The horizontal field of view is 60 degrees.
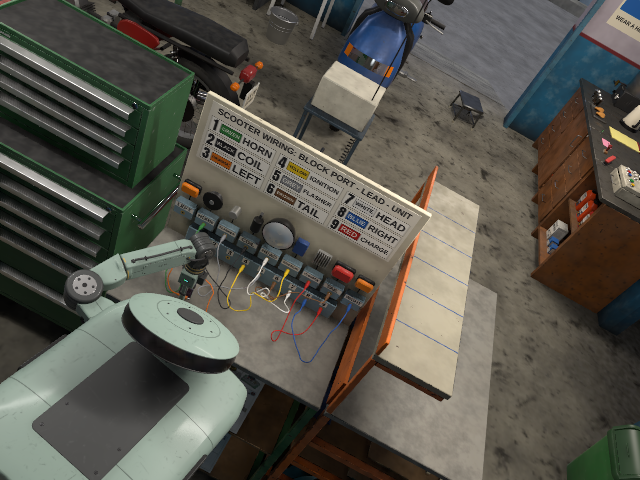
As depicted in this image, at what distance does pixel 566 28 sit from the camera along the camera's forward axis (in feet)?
42.690

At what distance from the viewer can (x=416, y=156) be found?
16.091 feet

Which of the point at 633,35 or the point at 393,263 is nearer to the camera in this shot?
the point at 393,263

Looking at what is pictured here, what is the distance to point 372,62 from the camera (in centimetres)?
416.3

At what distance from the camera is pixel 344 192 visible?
67.60 inches

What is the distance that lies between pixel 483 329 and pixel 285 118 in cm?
270.6

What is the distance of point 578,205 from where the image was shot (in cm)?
434.2

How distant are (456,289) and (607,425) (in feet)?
7.804

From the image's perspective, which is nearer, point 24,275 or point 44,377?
point 44,377

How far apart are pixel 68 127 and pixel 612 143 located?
13.991 feet

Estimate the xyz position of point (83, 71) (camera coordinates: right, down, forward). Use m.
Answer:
(-0.739, -0.526, 1.728)

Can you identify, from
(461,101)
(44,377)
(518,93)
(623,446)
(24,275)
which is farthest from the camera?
(518,93)

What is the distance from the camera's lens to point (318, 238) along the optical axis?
1.860 metres

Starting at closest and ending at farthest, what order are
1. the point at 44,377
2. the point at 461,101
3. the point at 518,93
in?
the point at 44,377
the point at 461,101
the point at 518,93

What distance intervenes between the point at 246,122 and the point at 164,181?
0.618m

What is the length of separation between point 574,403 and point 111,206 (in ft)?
10.213

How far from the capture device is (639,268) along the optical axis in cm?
400.9

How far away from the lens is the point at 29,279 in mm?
2256

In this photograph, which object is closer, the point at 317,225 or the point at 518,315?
the point at 317,225

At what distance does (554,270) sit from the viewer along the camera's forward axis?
4232 millimetres

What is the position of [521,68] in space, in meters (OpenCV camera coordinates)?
(3.526, -3.001, 9.684)

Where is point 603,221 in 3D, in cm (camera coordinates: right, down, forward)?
(198.7, -13.0, 387.9)

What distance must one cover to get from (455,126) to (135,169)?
433.5cm
